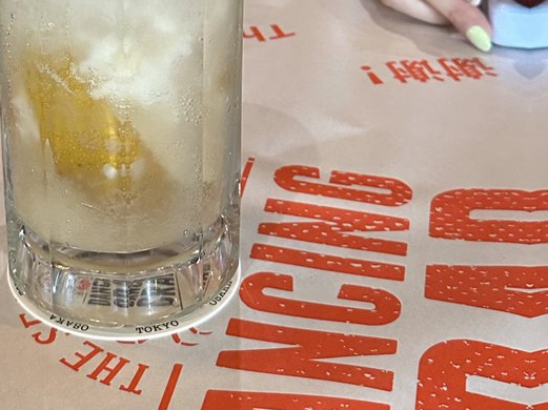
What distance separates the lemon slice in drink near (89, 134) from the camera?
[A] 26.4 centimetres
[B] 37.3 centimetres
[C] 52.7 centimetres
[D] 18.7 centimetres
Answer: [C] 52.7 centimetres
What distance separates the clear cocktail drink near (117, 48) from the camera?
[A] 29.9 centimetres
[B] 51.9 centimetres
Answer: [B] 51.9 centimetres
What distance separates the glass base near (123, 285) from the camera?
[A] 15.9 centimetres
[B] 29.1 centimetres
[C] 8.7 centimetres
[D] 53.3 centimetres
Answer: [D] 53.3 centimetres
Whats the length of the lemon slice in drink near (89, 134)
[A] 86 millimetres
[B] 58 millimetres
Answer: [B] 58 millimetres
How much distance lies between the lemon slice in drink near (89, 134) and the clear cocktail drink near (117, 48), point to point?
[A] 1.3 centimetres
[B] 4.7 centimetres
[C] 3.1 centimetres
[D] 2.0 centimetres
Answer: [C] 3.1 centimetres
